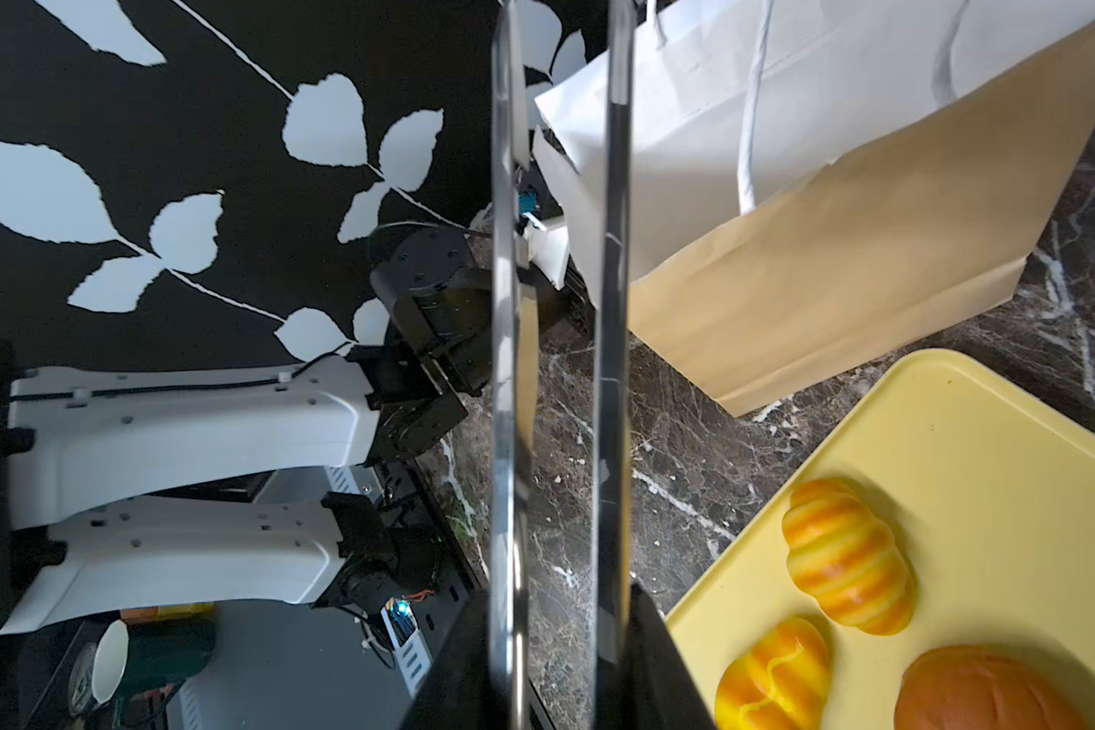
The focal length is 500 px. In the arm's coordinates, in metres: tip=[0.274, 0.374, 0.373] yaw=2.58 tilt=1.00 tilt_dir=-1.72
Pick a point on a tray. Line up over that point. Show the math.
Tray: pixel (1076, 564)
Where the gripper would land: (798, 575)
Gap right in the image ≈ 0.149 m
Gap up in the image ≈ 0.007 m
Image right, in the arm's axes = (cos(yaw), sin(yaw)) = (cos(2.58), sin(2.58)) = (-0.846, 0.533)
Image up, in the arm's axes = (-sin(yaw), cos(yaw)) = (-0.533, -0.846)
Move = gap right * image right + gap up * image up = 0.149 * (-0.846, 0.533) + 0.007 * (-0.533, -0.846) = (-0.130, 0.073) m
Goal = tip + move = (0.274, 0.374) + (-0.130, 0.073) = (0.144, 0.447) m
Distance to move = sqrt((-0.130)^2 + 0.073^2) = 0.149 m
Lined up before moving (within 0.02 m)? 0.149 >= 0.02, so no
